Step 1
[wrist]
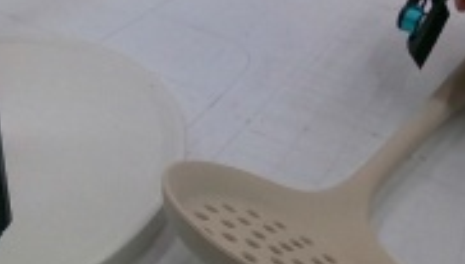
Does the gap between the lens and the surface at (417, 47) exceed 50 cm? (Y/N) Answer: N
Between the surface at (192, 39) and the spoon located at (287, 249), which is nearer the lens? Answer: Closer: the spoon located at (287, 249)
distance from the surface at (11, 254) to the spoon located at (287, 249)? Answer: 10.9 cm or so.
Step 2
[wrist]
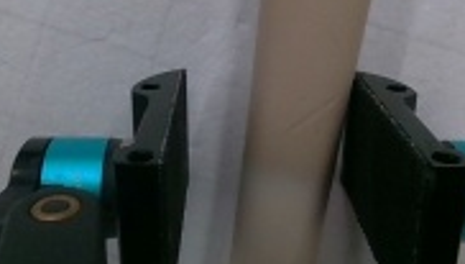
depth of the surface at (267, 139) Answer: The depth is 8.7 cm.
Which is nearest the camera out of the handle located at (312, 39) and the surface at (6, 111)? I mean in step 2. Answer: The handle located at (312, 39) is nearer.
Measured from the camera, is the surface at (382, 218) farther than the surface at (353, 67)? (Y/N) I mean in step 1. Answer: N
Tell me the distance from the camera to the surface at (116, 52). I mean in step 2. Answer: Somewhere near 10.9 cm.
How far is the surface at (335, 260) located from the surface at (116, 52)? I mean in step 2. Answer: About 5.9 cm, straight-line.
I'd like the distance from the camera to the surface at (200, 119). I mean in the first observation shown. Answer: I'd estimate 32.2 cm.
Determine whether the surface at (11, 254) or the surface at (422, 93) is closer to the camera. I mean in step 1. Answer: I'd say the surface at (11, 254).
